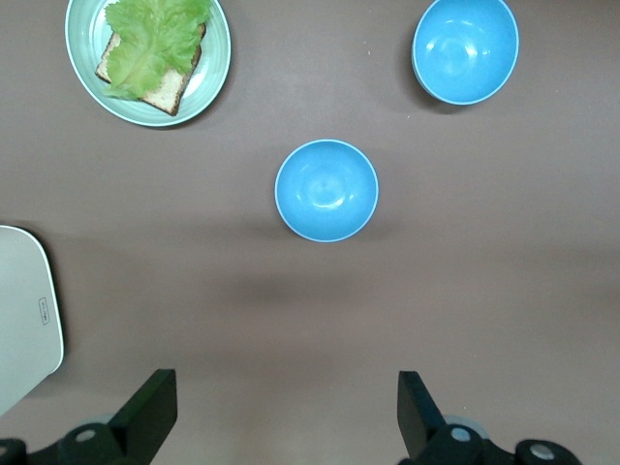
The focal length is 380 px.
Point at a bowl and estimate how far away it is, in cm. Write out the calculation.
Position in the image: (325, 181)
Opposite edges: (275, 190), (378, 190)
Size in pixels = 378 - 275 = 103 px
Physical size ≈ 13.4 cm
Depth = focal length × physical size / size in pixels = 380 × 13.4 / 103 = 49.4 cm
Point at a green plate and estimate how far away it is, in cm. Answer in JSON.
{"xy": [87, 29], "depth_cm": 46.9}
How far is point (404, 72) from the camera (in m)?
0.51
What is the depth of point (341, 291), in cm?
57.7
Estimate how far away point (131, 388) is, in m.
0.60
